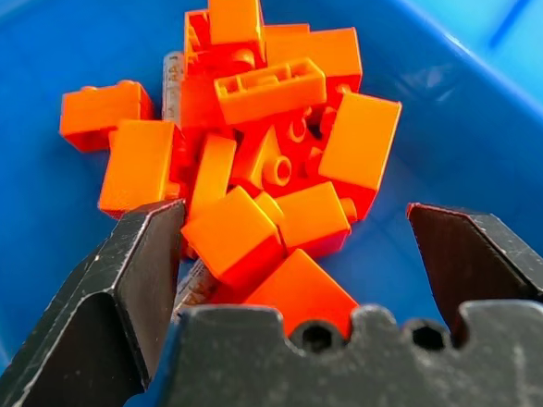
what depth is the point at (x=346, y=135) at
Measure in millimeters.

118mm

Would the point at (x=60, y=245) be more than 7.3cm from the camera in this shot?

Yes

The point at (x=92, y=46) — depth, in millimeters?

173mm

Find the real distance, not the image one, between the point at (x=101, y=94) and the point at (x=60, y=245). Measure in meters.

0.060m

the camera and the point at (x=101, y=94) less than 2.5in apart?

No

